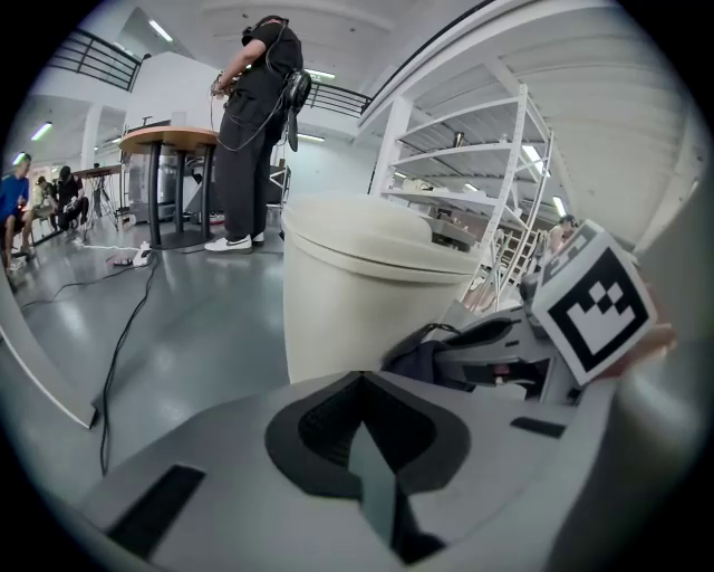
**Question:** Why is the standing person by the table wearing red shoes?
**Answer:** The shoes are white, not red.

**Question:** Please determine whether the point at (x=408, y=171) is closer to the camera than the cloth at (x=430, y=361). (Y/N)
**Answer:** N.

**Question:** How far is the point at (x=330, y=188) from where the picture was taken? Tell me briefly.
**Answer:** In this image, the depth of the point at (x=330, y=188) is roughly 5.065 m.

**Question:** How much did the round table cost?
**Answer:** The photo can't show its price.

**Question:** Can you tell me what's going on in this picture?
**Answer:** A fisheye view past a gripper shows a large indoor space with a grey floor, a cream-coloured bin up close, white metal shelves, and a person in dark clothes standing by a round table, with more people in the background.

